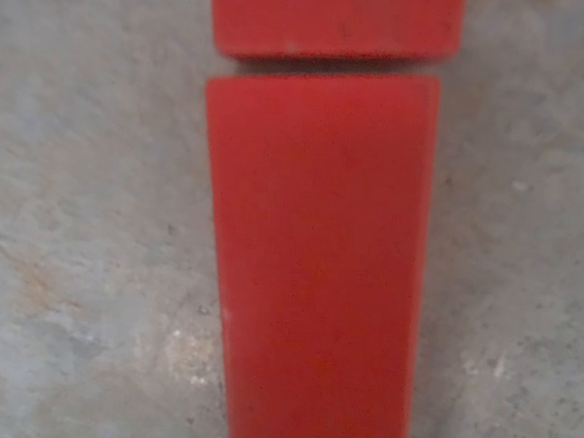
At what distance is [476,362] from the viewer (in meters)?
0.08

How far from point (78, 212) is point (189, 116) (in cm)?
2.6

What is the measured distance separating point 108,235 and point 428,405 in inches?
2.63

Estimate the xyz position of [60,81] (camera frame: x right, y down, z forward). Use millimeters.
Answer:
(-37, -20, 80)

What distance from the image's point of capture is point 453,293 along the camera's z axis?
80mm

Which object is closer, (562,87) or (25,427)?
(562,87)

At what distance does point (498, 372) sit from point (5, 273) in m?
0.10

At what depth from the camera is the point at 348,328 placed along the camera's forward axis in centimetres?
6.6

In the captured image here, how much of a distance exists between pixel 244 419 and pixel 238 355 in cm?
1.1

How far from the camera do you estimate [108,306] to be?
0.09 meters

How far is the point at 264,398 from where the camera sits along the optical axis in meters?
0.07

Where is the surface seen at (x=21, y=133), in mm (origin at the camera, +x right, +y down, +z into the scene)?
(-45, -13, 83)

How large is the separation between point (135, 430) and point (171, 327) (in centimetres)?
2.5

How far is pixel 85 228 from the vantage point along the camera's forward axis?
85 millimetres

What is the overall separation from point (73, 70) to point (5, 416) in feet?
0.23

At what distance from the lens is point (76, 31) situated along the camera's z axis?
77 millimetres

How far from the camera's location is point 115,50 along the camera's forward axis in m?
0.08

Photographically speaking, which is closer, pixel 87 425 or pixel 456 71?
pixel 456 71

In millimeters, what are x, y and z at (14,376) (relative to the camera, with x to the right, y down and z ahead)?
(-58, 31, 94)

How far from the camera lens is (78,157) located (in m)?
0.08
